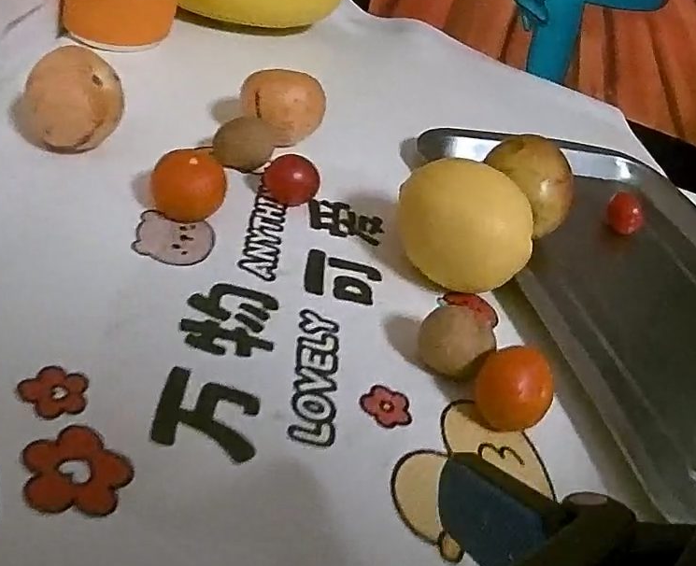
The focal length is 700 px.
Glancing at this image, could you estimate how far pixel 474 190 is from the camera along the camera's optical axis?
11.11 inches

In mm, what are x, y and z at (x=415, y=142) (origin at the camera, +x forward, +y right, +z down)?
(431, 44, -88)

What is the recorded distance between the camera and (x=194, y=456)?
0.192 meters

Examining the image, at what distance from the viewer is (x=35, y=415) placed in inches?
7.20

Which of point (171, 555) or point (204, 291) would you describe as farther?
point (204, 291)

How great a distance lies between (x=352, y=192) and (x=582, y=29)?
0.733m

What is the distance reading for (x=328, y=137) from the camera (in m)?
0.400

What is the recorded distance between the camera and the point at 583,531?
89mm

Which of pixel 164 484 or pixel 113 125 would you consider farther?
pixel 113 125

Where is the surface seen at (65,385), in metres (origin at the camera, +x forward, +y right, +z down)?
(0.196, -0.085, 0.031)

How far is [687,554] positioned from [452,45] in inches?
25.43

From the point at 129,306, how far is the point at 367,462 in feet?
0.322

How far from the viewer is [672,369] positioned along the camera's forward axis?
12.08 inches

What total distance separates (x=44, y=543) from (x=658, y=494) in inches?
7.99

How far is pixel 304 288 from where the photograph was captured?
0.900ft

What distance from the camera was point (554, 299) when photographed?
0.324m

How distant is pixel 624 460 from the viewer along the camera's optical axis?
0.808 feet

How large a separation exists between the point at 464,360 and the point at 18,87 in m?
0.277

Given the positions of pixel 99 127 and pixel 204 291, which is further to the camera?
pixel 99 127

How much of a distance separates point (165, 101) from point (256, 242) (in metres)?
0.143

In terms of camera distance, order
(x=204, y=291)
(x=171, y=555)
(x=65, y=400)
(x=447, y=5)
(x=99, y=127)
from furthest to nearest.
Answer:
(x=447, y=5) → (x=99, y=127) → (x=204, y=291) → (x=65, y=400) → (x=171, y=555)

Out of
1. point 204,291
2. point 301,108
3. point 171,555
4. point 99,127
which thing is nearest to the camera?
point 171,555

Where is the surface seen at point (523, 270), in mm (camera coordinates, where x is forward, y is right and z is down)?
(312, 81, -6)
